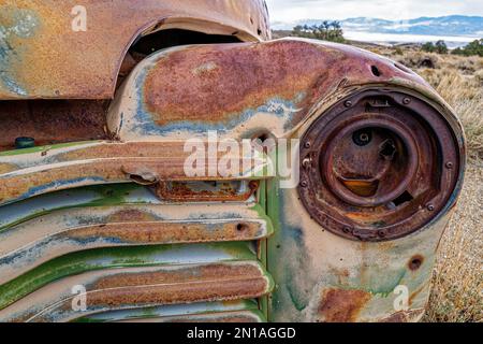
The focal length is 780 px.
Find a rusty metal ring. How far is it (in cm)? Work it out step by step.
Pixel: (361, 161)
Edge pixels: (298, 194), (455, 138)
Span in pixels = sqrt((455 - 298)^2 + (194 - 138)^2) = 167 px
Real span: about 23.1 cm
Depth = focal length * real span / span in pixels = 780 * 23.1 / 167 = 107.9 cm
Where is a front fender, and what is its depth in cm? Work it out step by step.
Pixel: (292, 111)
Edge pixels: (186, 46), (427, 282)
Span in pixels = sqrt((427 - 186)^2 + (282 - 46)^2) = 337 px
Real span: about 45.6 cm
Depth = focal length * real span / span in pixels = 780 * 45.6 / 337 = 105.5 cm
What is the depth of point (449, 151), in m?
1.085
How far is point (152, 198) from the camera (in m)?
1.028
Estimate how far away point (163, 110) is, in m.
1.032
